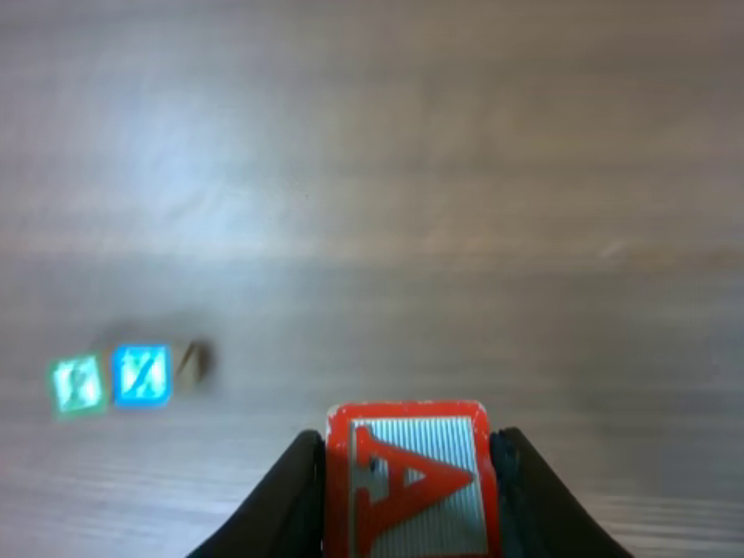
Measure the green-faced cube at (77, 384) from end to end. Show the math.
Real span ≈ 3.0 cm
Opposite edges: (73, 358), (83, 415)
Span in the image = √((83 − 73)² + (415 − 358)²) = 58 px
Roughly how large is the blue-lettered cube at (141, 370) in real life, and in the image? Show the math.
Real span ≈ 3.1 cm
Opposite edges: (140, 346), (144, 407)
Span in the image = √((144 − 140)² + (407 − 346)²) = 61 px
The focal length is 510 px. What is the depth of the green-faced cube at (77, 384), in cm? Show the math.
Distance from the camera = focal length × real span / span in the image = 510 × 3.0 / 58 = 26.4 cm
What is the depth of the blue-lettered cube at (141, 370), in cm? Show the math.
Distance from the camera = focal length × real span / span in the image = 510 × 3.1 / 61 = 25.9 cm
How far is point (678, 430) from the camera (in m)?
0.266
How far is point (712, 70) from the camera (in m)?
0.254
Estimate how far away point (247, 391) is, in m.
0.284
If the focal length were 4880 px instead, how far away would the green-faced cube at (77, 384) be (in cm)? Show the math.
Distance from the camera = focal length × real span / span in the image = 4880 × 3.0 / 58 = 252.4 cm
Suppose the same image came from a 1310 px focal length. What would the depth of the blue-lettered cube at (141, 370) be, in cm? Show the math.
Distance from the camera = focal length × real span / span in the image = 1310 × 3.1 / 61 = 66.6 cm
